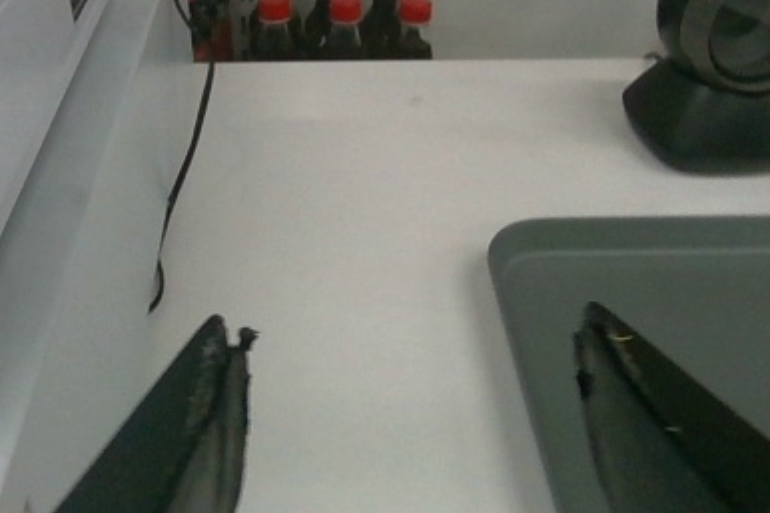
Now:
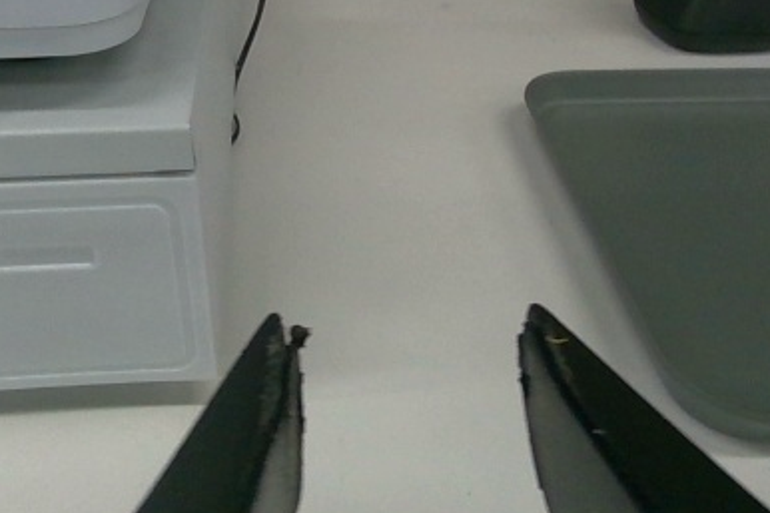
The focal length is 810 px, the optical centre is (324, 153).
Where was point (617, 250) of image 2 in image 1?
[579, 489]
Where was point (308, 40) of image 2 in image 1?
[258, 150]
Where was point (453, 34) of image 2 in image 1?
[421, 142]
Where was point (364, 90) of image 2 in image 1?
[312, 226]
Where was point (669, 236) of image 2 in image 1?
hidden
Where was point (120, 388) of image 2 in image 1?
out of view
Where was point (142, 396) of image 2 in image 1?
out of view
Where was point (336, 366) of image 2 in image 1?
out of view
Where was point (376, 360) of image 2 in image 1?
out of view
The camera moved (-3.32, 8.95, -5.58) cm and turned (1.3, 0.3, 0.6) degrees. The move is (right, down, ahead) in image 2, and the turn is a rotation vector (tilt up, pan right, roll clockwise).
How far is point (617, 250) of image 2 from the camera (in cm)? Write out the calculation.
In image 1: (579, 489)
Lens distortion: small
Without the rotation = (579, 489) rotated by (-1.3, -0.3, -0.6) degrees = (580, 507)
Disparity in y = 507 - 250 = 257 px
Pixels from centre = 507 - 153 = 354 px
Depth = (focal length · move down - pixels from centre · move ahead) / disparity = (810 · 8.95 - 354 · (-5.58)) / 257 = (7249.5 - (-1975.32)) / 257 = 9224.82 / 257 = 35.9 cm
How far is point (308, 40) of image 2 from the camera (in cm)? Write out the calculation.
In image 1: (258, 150)
Lens distortion: small
Without the rotation = (258, 150) rotated by (-1.3, -0.3, -0.6) degrees = (254, 169)
Disparity in y = 169 - 40 = 129 px
Pixels from centre = 169 - 153 = 16 px
Depth = (focal length · move down - pixels from centre · move ahead) / disparity = (810 · 8.95 - 16 · (-5.58)) / 129 = (7249.5 - (-89.28)) / 129 = 7338.78 / 129 = 56.9 cm
